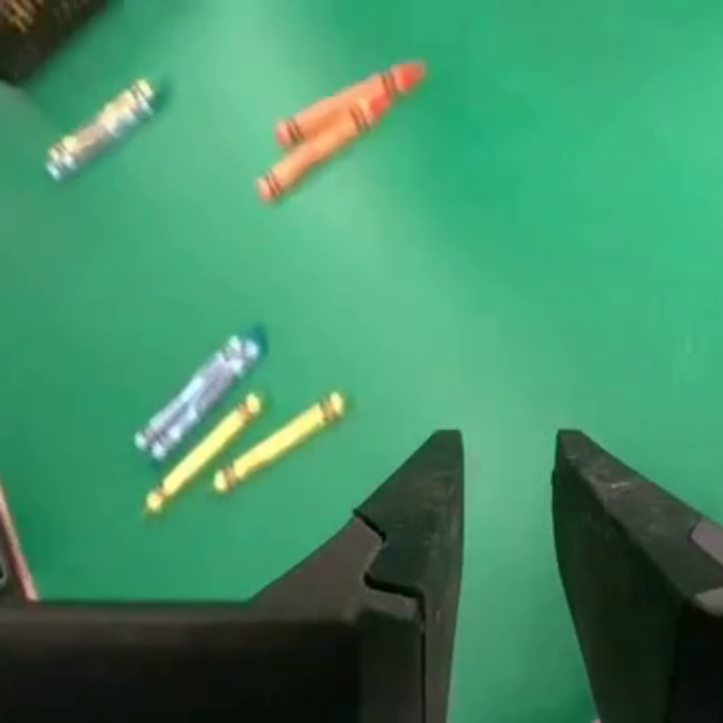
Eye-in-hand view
Along the gripper's pointing direction, how far is the fingertip plane from the orange-red crayon at x=392, y=81? Measure in m. 0.30 metres
Find the gripper displacement, left-right and up-down in the camera view, that aligns it with the orange-red crayon at x=392, y=81. Measure in m. left 0.05 metres / up 0.07 metres
What's the approach-axis offset to the yellow-gold crayon at x=326, y=410 from the fingertips? Measure in m. 0.20 metres
